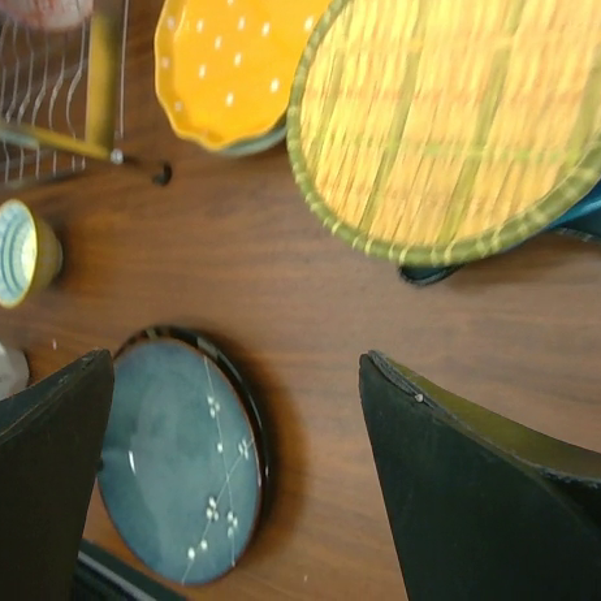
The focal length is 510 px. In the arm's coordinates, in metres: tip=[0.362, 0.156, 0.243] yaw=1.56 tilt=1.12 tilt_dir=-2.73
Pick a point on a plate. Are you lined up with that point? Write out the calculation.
Plate: at (182, 478)
Going straight down, the gripper lands at: (469, 349)
Gap right in the image ≈ -0.245 m
Gap up in the image ≈ -0.117 m
Image right, in the arm's axes = (cos(yaw), sin(yaw)) = (cos(1.56), sin(1.56)) = (0.011, 1.000)
Image up, in the arm's axes = (-sin(yaw), cos(yaw)) = (-1.000, 0.011)
Move = gap right · image right + gap up · image up = -0.245 · (0.011, 1.000) + (-0.117) · (-1.000, 0.011) = (0.114, -0.246) m
New position = tip + move = (0.362, 0.156) + (0.114, -0.246) = (0.476, -0.090) m
Length of the move = √(0.114² + (-0.246)²) = 0.271 m
Lined up (within 0.02 m)? 0.271 ≥ 0.02, so no
